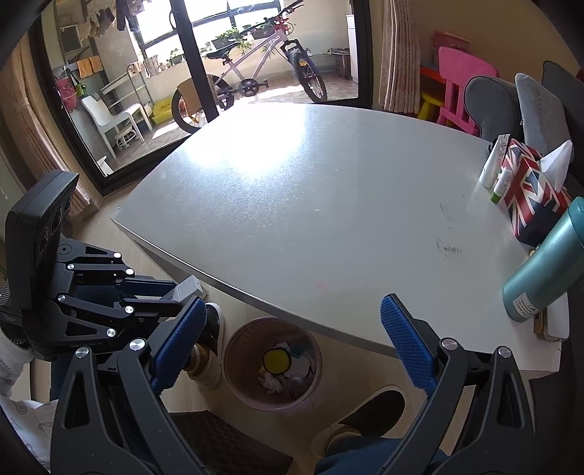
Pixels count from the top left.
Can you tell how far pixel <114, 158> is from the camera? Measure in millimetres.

The depth is 1878 millimetres.

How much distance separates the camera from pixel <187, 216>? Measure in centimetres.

The camera is 34.3 centimetres from pixel <187, 216>.

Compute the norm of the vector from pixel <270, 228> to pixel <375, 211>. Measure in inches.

About 5.6 inches, straight-line.

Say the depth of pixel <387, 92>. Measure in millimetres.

The camera is 1105 millimetres from pixel <387, 92>.

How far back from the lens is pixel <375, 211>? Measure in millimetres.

Estimated at 289 millimetres.

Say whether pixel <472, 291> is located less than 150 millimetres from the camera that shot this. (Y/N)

N

